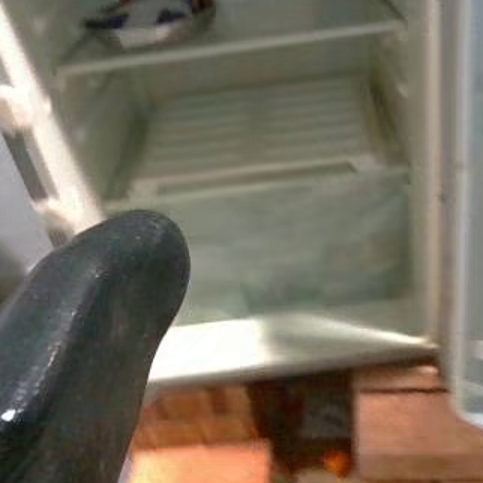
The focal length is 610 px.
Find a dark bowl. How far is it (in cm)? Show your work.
Position in the image: (150, 14)
Edge pixels: (83, 22), (212, 18)
Size in the image = √((212 − 83)² + (22 − 18)²) = 129 px
Actual size ≈ 14.4 cm
Depth = focal length × actual size / size in the image = 610 × 14.4 / 129 = 68.1 cm
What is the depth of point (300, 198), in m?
0.76
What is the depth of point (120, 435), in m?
0.08
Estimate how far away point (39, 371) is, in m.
0.06
